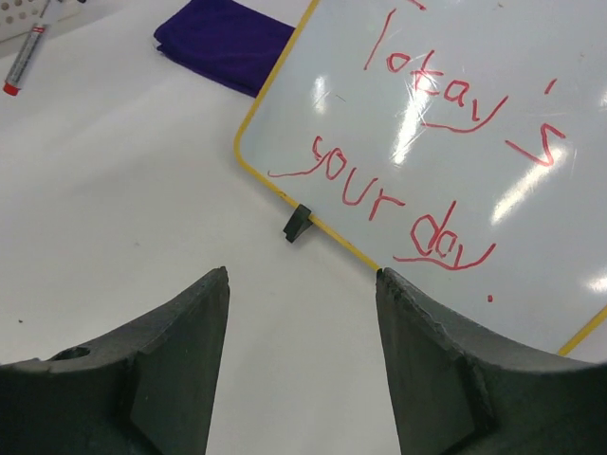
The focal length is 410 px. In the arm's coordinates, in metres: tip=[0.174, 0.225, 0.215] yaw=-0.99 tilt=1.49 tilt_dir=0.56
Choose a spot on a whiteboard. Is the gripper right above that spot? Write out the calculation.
Whiteboard: at (480, 130)
Spot straight below the gripper: (245, 398)
Offset right in the picture ≈ 0.158 m
Offset up in the picture ≈ 0.179 m
Picture right, in the arm's axes = (cos(yaw), sin(yaw)) = (cos(-0.99), sin(-0.99)) = (0.549, -0.836)
Picture up, in the arm's axes = (-sin(yaw), cos(yaw)) = (0.836, 0.549)
Move = offset right × picture right + offset up × picture up = 0.158 × (0.549, -0.836) + 0.179 × (0.836, 0.549) = (0.236, -0.034) m
Goal = tip + move = (0.174, 0.225) + (0.236, -0.034) = (0.410, 0.191) m
Distance to move = √(0.236² + (-0.034)²) = 0.238 m
Lined up (within 0.02 m)? 0.238 ≥ 0.02, so no
